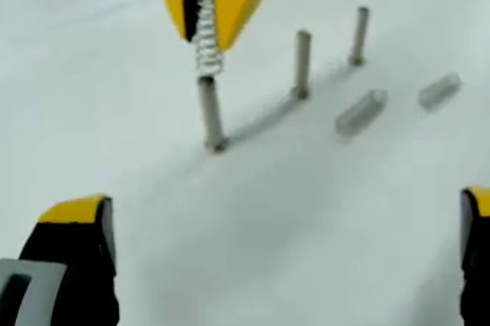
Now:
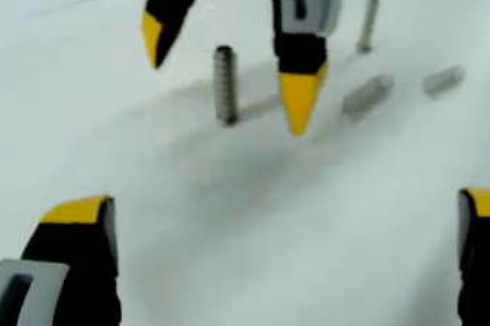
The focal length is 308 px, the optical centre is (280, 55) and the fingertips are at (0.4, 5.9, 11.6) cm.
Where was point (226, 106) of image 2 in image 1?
[212, 132]
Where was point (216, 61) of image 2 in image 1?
[199, 89]
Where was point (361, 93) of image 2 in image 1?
[354, 111]
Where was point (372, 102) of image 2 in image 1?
[366, 119]
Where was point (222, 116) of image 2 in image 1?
[210, 143]
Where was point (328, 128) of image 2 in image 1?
[321, 147]
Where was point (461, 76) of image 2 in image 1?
[457, 84]
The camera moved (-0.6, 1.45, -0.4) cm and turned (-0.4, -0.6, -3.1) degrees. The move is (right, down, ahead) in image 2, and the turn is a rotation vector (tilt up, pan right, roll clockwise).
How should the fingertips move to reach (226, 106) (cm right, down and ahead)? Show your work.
In image 1: (212, 132)
Lens distortion: too large to triangulate
Depth by eye ~ 20.3 cm
Right of the camera = (x - centre x) * depth / focal length = (226 - 280) * 20.3 / 308 = -3.6 cm
Down from the camera = (y - centre y) * depth / focal length = (106 - 55) * 20.3 / 308 = 3.4 cm
Offset = (right, down, depth) - fingertips = (-3.6, 3.4, 20.3) - (0.4, 5.9, 11.6) = (-4.0, -2.5, 8.7) cm
Between the fingers? no
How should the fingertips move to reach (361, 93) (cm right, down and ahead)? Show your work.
In image 1: (354, 111)
Lens distortion: small
With the camera's turn undone = (354, 111) rotated by (0.4, 0.6, 3.1) degrees = (354, 113)
Parallax in y = 113 - 93 = 20 px
Pixels from centre = 113 - 55 = 58 px
Depth = (focal length * move down - pixels from centre * move ahead) / parallax = (308 * 1.45 - 58 * (-0.4)) / 20 = (446.6 - (-23.2)) / 20 = 469.8 / 20 = 23.5 cm
Right of the camera ~ 6.3 cm
Down from the camera ~ 3.0 cm
Offset = (right, down, depth) - fingertips = (6.3, 3.0, 23.5) - (0.4, 5.9, 11.6) = (5.9, -2.9, 11.9) cm
Between the fingers? no
